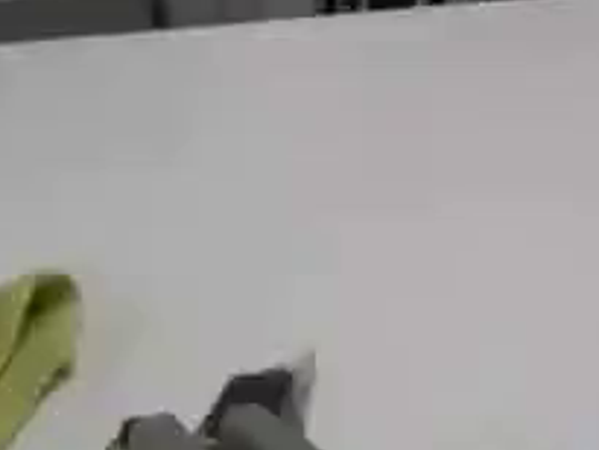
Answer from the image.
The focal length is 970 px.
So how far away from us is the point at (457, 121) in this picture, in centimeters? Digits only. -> 55.2
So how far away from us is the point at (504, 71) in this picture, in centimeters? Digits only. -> 60.5
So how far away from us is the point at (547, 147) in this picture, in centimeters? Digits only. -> 50.9
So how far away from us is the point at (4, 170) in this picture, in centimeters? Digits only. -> 56.7
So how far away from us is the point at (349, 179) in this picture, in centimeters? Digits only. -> 50.8
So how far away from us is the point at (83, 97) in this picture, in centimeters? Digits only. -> 64.9
